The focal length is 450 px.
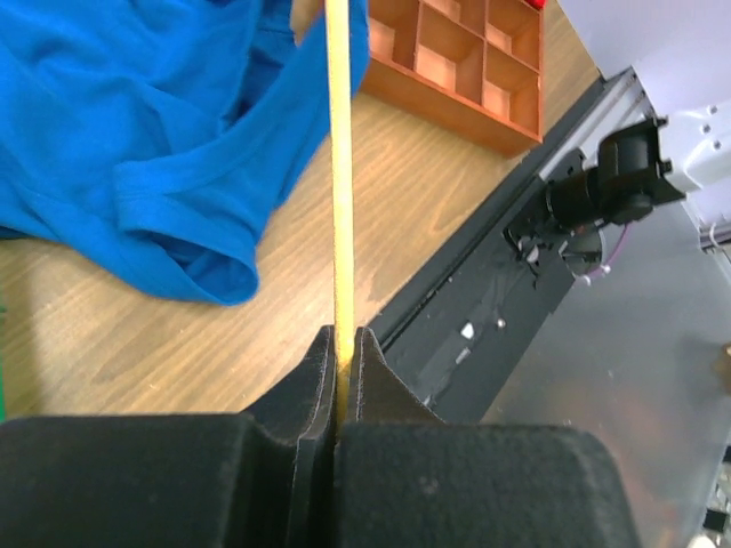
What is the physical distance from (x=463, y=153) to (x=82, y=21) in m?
0.358

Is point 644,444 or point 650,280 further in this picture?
point 650,280

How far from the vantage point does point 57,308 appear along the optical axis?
0.950ft

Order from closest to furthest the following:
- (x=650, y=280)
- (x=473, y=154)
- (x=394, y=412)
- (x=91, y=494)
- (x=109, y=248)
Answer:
(x=91, y=494) < (x=394, y=412) < (x=109, y=248) < (x=473, y=154) < (x=650, y=280)

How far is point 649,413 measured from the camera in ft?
1.903

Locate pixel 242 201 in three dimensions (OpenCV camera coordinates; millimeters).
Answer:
(-95, -59, 337)

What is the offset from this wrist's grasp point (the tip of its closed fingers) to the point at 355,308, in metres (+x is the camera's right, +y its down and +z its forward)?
(-0.005, 0.007, 0.249)

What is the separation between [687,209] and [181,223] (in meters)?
0.769

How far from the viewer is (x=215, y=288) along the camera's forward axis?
0.323 m

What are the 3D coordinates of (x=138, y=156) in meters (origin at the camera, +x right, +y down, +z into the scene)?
(-0.161, -0.086, 0.311)

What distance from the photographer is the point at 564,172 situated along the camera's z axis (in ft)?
1.857

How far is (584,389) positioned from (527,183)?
0.257 m

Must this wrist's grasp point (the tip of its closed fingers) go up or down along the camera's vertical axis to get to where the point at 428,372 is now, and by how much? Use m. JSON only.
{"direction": "down", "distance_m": 0.070}

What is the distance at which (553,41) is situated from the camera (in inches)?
24.38

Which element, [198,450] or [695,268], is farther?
[695,268]

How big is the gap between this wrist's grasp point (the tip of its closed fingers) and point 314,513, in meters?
0.087

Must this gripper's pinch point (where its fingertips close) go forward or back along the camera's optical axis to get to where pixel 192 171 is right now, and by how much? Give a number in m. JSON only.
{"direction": "forward", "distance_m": 0.155}

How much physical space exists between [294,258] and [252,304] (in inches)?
2.06

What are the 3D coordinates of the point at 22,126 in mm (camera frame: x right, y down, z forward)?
(-216, -96, 276)

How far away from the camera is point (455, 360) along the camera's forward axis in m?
0.443

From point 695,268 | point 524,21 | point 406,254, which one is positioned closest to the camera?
point 406,254

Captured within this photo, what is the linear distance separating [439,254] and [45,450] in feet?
1.448

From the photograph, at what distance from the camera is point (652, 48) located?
0.655 m

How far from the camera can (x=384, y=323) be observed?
1.356 feet

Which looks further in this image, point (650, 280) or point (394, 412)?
point (650, 280)

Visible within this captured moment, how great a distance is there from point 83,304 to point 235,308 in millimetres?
101

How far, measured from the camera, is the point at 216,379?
0.331 metres
